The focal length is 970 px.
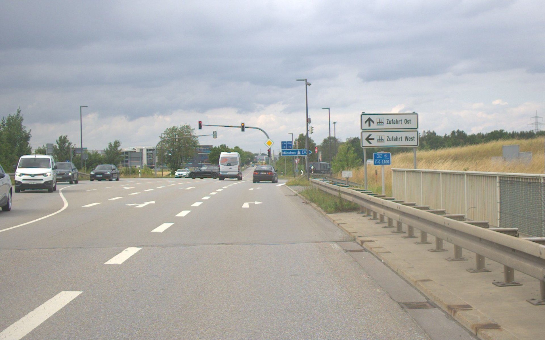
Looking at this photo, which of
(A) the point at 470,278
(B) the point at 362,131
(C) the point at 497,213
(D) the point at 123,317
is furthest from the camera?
(B) the point at 362,131

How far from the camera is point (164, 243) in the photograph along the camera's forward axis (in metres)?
18.2

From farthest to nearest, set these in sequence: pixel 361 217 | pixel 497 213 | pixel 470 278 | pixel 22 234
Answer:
1. pixel 361 217
2. pixel 22 234
3. pixel 497 213
4. pixel 470 278

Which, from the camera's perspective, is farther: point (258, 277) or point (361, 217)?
point (361, 217)

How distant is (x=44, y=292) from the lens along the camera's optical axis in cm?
1122

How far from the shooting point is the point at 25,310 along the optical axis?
9.79 m

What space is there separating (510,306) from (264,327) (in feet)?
8.15

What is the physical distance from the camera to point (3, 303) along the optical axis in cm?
1033

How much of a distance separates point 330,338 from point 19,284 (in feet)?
16.5

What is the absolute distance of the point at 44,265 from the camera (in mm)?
14084

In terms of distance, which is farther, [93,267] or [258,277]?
[93,267]

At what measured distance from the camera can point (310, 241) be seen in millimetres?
18667

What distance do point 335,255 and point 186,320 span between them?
664 centimetres

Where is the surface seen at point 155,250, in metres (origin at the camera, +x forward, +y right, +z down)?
(16.81, -1.99, 1.44)

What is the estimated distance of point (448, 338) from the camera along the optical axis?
8302 millimetres

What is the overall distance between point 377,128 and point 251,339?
21093 mm

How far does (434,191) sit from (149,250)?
22.5 ft

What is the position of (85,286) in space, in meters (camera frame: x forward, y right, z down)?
(11.76, -2.24, 1.44)

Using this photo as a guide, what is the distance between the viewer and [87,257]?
15308mm

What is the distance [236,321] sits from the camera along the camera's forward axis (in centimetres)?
927

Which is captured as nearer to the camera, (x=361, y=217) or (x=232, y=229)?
(x=232, y=229)

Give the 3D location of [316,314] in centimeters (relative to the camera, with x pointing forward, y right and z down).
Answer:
(971, 45, 147)

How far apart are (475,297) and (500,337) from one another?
2297mm
